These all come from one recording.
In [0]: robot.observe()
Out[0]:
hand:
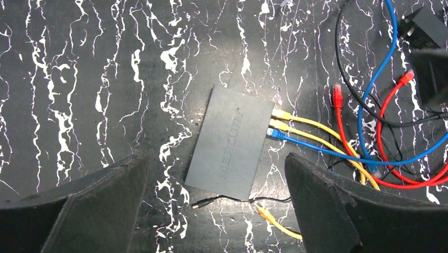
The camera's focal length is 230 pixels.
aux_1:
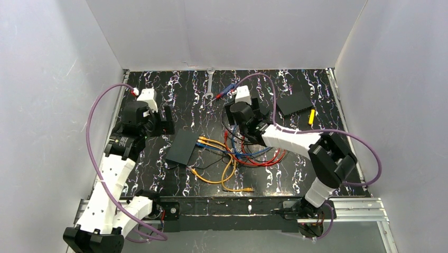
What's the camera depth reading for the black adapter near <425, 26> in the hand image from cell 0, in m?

0.393

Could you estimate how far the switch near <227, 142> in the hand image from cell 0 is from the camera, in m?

0.345

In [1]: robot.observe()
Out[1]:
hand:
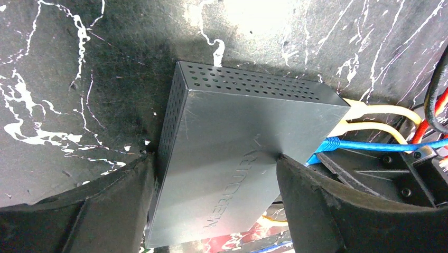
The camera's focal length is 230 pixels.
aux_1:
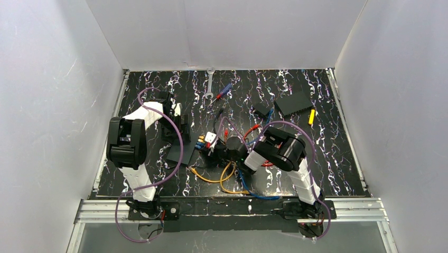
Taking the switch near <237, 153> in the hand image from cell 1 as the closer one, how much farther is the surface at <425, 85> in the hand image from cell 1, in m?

0.054

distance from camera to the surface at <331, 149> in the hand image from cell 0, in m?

0.388

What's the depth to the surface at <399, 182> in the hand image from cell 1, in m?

0.189

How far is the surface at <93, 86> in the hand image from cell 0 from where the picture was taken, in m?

0.351

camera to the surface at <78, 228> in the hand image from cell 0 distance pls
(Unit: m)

0.076

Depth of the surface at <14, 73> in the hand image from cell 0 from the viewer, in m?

0.338

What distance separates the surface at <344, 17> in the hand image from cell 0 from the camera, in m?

0.411

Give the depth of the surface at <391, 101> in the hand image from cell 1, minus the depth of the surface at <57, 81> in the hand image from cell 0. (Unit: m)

-0.158

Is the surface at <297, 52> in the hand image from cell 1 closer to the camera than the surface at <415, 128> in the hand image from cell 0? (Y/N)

Y

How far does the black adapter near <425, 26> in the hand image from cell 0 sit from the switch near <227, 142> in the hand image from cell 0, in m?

0.403

